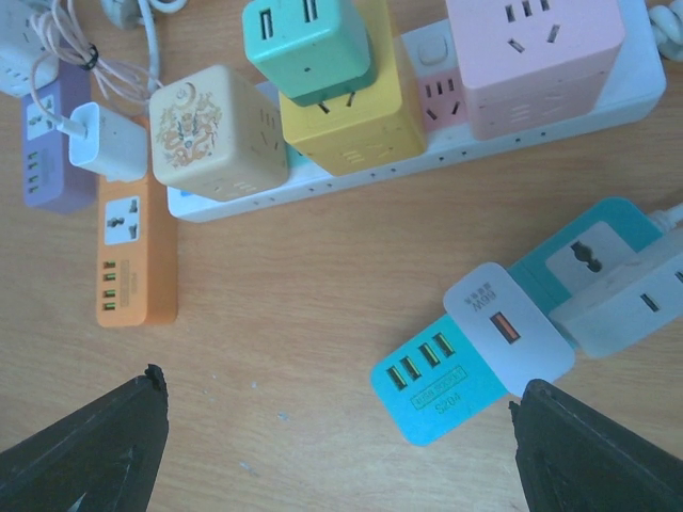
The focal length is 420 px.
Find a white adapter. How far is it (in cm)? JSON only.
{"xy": [112, 148], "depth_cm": 28.0}
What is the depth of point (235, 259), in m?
0.306
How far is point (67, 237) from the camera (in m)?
0.375
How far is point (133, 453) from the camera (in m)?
0.084
